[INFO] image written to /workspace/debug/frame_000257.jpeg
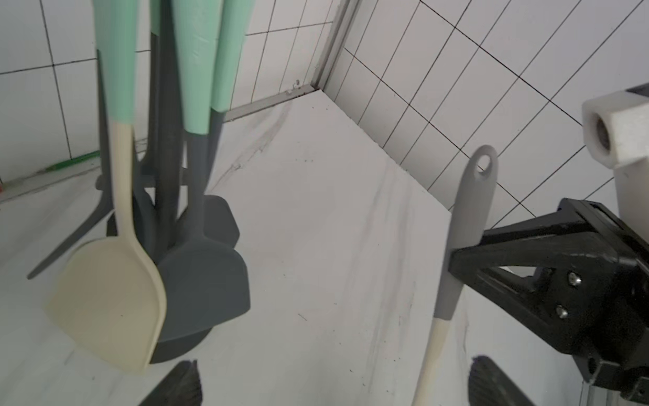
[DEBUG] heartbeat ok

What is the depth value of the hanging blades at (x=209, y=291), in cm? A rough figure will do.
31

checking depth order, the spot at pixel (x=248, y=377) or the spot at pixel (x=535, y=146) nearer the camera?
spot at pixel (x=248, y=377)

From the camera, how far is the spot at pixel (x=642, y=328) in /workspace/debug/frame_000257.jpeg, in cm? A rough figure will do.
18

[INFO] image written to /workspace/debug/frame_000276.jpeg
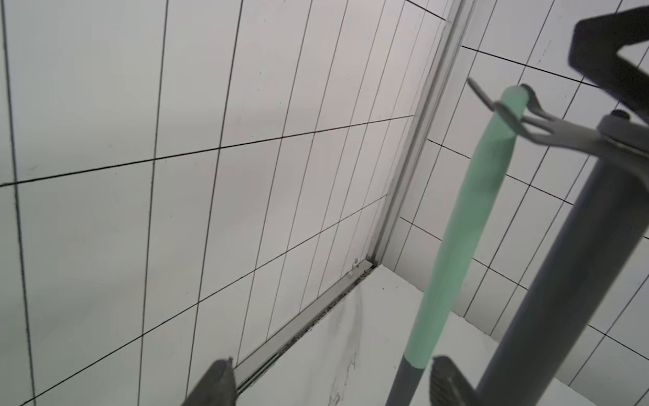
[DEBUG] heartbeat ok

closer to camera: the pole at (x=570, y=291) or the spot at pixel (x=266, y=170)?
pole at (x=570, y=291)

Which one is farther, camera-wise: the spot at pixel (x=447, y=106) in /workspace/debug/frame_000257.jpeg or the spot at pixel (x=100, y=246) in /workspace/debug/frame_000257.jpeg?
spot at pixel (x=447, y=106) in /workspace/debug/frame_000257.jpeg

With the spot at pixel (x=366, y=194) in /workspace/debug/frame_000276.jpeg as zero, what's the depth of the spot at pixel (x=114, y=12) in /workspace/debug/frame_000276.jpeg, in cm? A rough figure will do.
-42

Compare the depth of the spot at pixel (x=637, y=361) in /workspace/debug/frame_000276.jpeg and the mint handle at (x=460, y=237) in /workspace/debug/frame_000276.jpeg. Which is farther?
spot at pixel (x=637, y=361) in /workspace/debug/frame_000276.jpeg

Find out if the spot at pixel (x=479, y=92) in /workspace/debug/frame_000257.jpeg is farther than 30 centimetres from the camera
Yes.

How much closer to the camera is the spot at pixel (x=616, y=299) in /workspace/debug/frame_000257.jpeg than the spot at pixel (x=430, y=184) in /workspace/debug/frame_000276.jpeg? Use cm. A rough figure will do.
47

